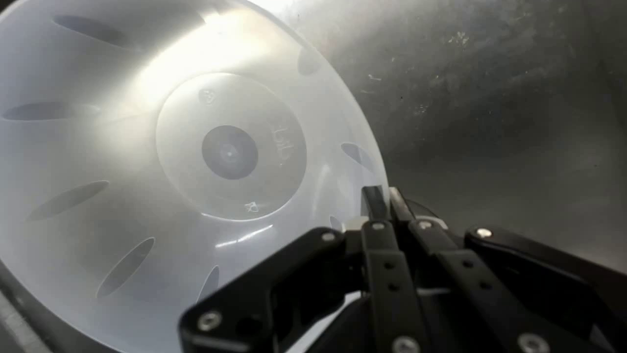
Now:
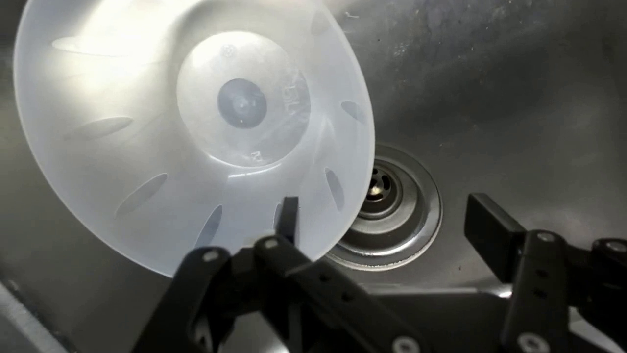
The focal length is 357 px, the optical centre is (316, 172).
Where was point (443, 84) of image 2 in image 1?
[460, 143]
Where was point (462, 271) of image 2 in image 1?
hidden
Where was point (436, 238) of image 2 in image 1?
hidden
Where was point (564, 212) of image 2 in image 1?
hidden
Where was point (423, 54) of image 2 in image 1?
[442, 115]
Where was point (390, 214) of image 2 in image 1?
hidden
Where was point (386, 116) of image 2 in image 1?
[405, 170]
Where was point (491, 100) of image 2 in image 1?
[507, 160]
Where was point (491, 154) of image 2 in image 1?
[506, 210]
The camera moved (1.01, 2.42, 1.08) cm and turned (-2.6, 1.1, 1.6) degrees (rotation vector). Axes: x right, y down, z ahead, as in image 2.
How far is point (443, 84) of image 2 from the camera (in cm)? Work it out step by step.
Same point in image 1: (460, 143)
Lens distortion: small
Without the rotation = (460, 143) rotated by (2.6, -1.1, -1.6) degrees = (452, 123)
Parallax in y = 123 - 84 = 39 px
Pixels from centre = 123 - 172 = -49 px
Depth = (focal length * move down - pixels from centre * move ahead) / parallax = (357 * 2.42 - (-49) * 1.08) / 39 = (863.94 - (-52.92)) / 39 = 916.86 / 39 = 23.5 cm
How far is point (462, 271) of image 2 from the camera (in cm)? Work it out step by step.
Same point in image 1: hidden, so can't triangulate
Estimated depth ≈ 28.9 cm
